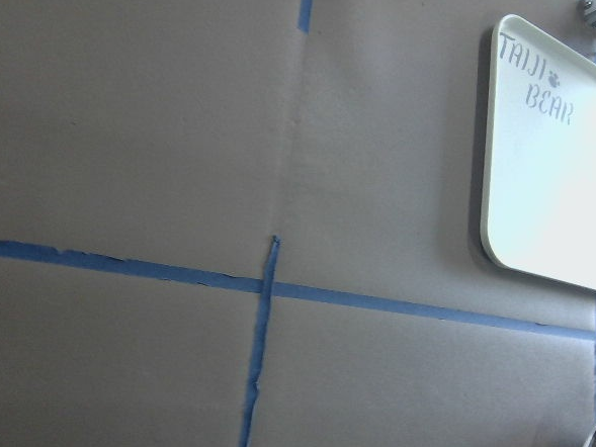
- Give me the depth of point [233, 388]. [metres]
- 0.323 metres
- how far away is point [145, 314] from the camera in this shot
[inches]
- 12.1 inches
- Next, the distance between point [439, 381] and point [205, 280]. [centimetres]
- 21.8 centimetres
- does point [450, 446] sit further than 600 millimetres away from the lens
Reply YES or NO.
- NO
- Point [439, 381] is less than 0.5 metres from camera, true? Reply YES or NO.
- YES
